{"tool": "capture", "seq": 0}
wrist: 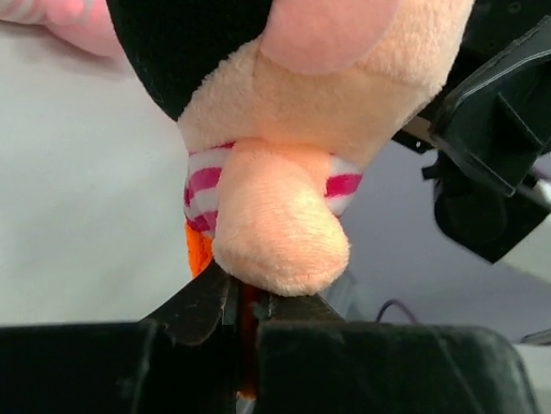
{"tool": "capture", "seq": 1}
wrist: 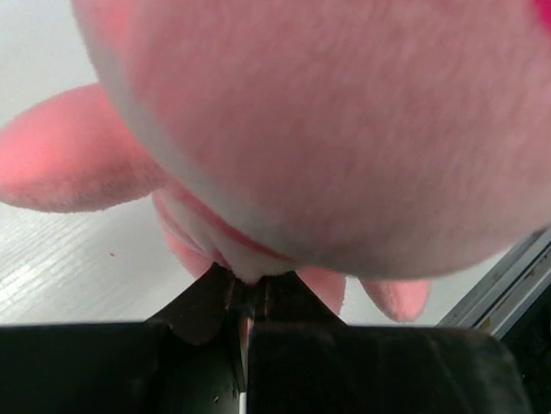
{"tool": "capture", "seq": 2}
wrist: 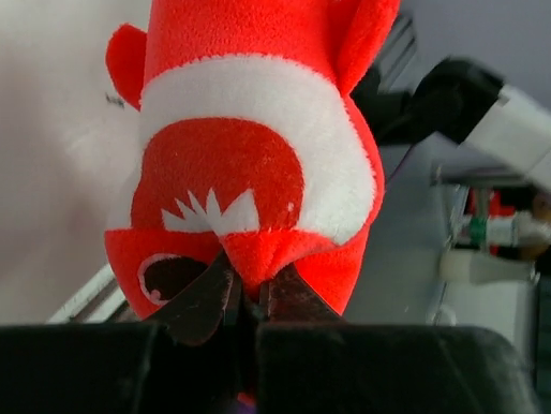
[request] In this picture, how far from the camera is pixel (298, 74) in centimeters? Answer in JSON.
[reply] {"result_cm": 11.7}
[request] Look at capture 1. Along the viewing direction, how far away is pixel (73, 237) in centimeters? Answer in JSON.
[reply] {"result_cm": 25.5}
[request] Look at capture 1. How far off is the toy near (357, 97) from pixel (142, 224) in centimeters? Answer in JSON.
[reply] {"result_cm": 23.2}
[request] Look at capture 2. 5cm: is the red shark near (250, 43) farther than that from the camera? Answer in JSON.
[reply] {"result": true}
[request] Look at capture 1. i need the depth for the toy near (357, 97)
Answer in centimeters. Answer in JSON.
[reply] {"result_cm": 5.8}
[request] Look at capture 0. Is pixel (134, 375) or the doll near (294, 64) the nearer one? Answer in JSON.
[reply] {"result": "pixel (134, 375)"}
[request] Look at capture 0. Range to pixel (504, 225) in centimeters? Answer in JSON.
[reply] {"result_cm": 27.5}
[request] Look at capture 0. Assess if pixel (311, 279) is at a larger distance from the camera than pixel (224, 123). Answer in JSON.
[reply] {"result": false}
